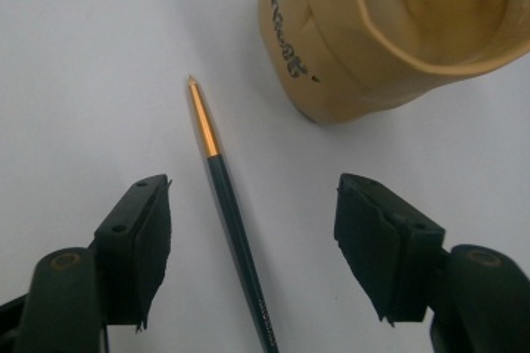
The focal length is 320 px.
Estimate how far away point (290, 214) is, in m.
0.161
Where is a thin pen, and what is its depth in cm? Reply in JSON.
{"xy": [231, 216], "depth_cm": 15.4}
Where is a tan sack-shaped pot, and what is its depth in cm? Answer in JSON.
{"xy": [364, 53], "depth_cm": 9.0}
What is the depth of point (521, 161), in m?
0.169
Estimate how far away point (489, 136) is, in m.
0.168
